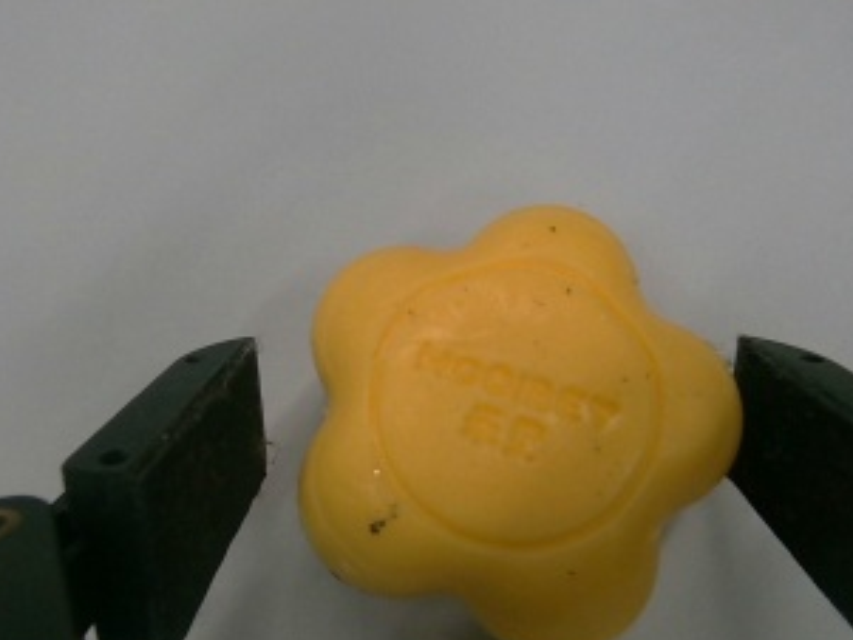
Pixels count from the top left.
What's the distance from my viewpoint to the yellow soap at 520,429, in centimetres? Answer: I'd estimate 8.2 centimetres.
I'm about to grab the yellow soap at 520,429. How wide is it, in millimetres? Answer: Best guess: 59 millimetres.
